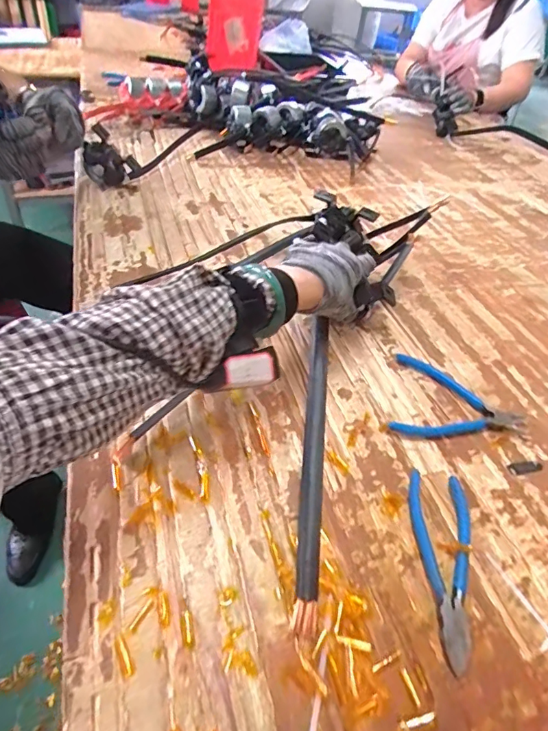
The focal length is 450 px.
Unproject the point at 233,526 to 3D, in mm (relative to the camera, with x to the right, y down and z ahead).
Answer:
(-35, 135, 386)

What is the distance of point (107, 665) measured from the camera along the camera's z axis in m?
0.31

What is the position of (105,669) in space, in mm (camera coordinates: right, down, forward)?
(-113, 201, 306)

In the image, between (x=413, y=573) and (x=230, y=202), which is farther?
(x=230, y=202)

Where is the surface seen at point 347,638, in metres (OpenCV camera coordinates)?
(0.052, 0.195, 0.340)

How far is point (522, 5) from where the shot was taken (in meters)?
1.30

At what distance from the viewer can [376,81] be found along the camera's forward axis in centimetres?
163.0

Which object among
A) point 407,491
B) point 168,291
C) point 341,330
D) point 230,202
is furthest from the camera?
point 230,202

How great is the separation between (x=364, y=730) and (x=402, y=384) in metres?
0.32

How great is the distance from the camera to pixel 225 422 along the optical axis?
455mm

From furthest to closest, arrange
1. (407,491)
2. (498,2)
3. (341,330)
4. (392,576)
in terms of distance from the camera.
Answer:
1. (498,2)
2. (341,330)
3. (407,491)
4. (392,576)

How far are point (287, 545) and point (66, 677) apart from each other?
0.579 feet

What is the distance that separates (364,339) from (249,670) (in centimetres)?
37.6

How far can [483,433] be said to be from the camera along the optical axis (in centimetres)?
48.9

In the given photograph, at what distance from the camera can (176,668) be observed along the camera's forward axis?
314 millimetres

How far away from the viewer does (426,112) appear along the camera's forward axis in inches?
50.70

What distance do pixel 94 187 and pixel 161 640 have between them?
722mm

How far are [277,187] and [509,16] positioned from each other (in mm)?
1112

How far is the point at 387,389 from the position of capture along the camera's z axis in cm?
51.7

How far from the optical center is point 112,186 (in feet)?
2.51

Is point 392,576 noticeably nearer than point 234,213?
Yes

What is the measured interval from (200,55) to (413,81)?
705 millimetres

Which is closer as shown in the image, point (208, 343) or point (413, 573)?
point (208, 343)
